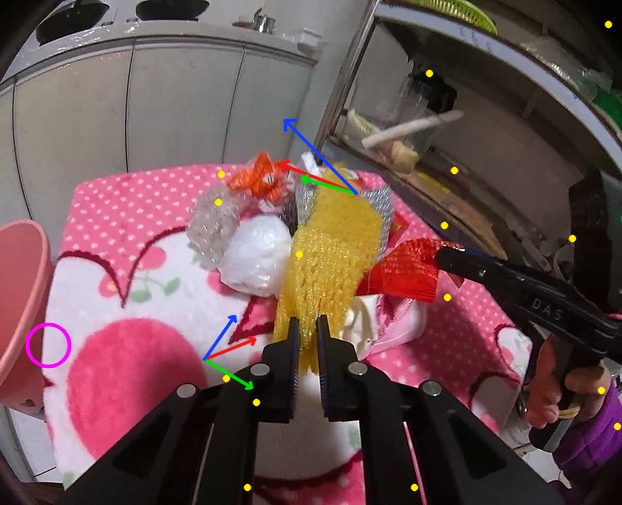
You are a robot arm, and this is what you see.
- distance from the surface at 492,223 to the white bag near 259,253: 586 mm
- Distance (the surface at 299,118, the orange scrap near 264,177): 990 mm
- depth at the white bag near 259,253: 158 mm
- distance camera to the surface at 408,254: 164 mm
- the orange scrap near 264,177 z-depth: 213 mm
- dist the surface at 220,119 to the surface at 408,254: 865 mm
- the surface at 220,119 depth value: 723 mm
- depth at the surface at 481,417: 149 mm
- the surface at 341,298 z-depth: 140 mm
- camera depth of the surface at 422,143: 456 mm
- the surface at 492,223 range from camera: 466 mm
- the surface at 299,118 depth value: 993 mm
